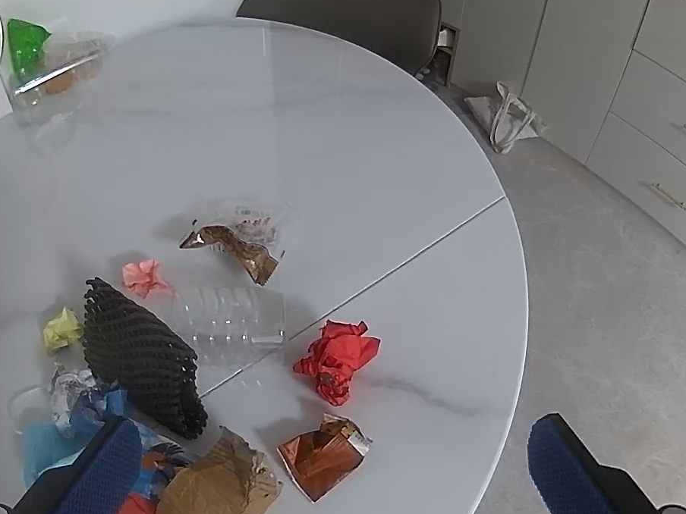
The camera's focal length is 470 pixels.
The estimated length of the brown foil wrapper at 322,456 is 65 mm.
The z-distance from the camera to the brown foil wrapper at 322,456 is 348 mm.
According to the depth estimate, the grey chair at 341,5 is 883 mm from the camera.
